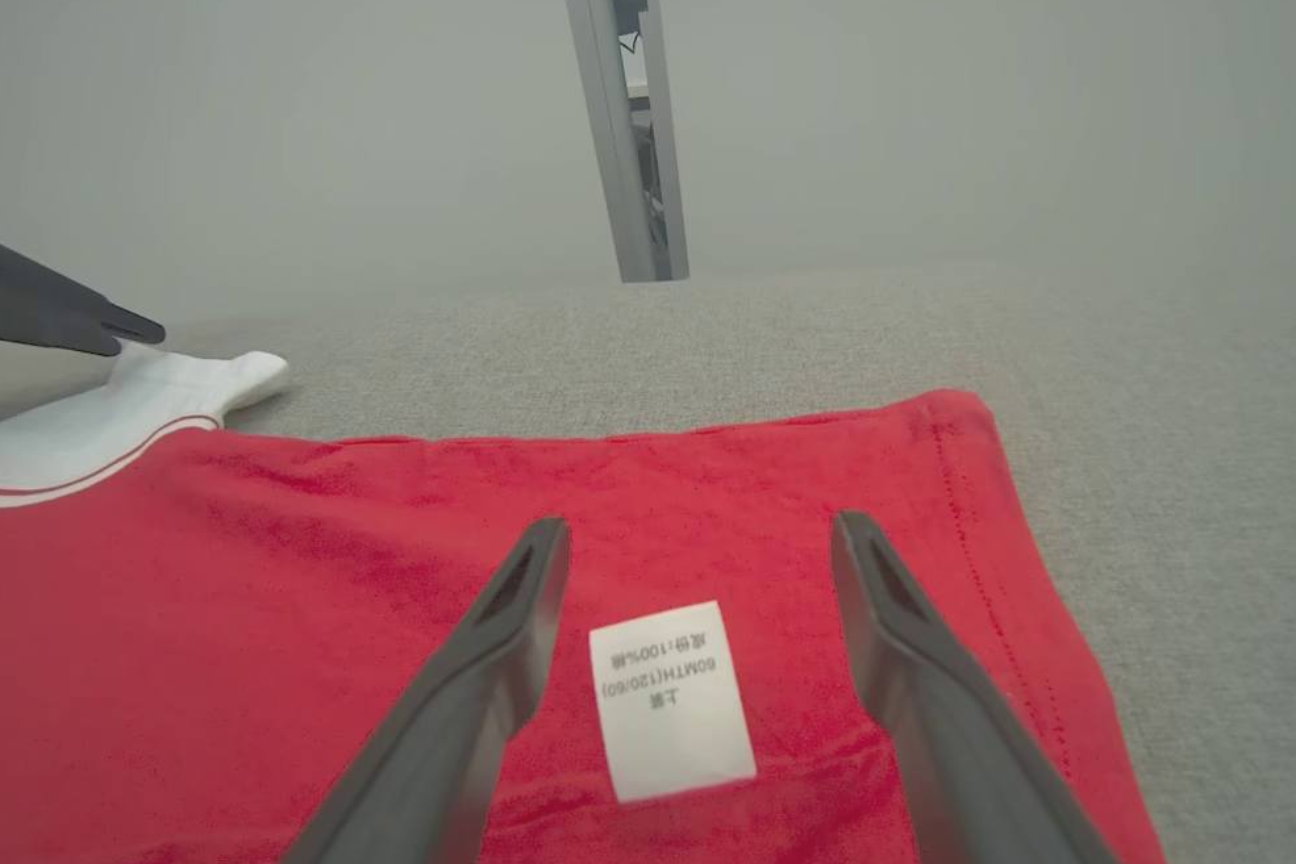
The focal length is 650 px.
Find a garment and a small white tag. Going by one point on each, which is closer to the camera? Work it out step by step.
Garment: pixel (144, 642), depth ≈ 16.8 cm
Small white tag: pixel (670, 708), depth ≈ 11.3 cm
Depths: 11.3 < 16.8
Answer: small white tag
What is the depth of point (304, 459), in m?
0.21
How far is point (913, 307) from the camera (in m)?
0.29
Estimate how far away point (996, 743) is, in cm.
6.3
